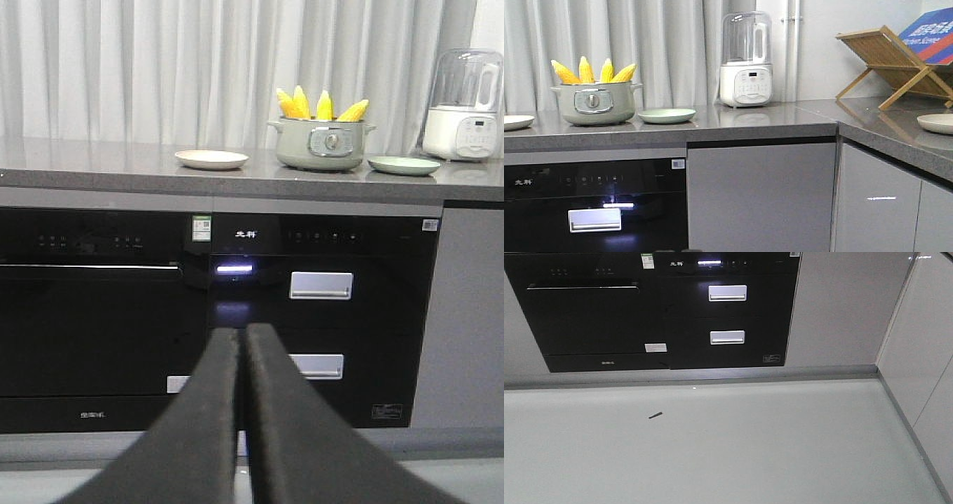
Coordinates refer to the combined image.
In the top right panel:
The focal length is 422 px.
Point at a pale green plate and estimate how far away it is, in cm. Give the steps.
Pixel: (666, 115)
Opposite edges: (638, 117), (694, 115)
Size in the image = sqrt((694 - 638)^2 + (117 - 115)^2) = 56 px
Real size ≈ 18.5 cm
Distance = focal length * real size / size in the image = 422 * 18.5 / 56 = 139.4 cm
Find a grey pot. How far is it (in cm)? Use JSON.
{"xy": [595, 103], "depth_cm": 132.1}
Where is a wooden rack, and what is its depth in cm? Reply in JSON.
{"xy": [893, 61], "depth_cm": 153.1}
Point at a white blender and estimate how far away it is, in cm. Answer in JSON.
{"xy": [747, 61], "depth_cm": 170.4}
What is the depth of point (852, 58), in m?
1.861
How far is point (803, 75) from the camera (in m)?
1.870
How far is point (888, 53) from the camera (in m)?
1.503
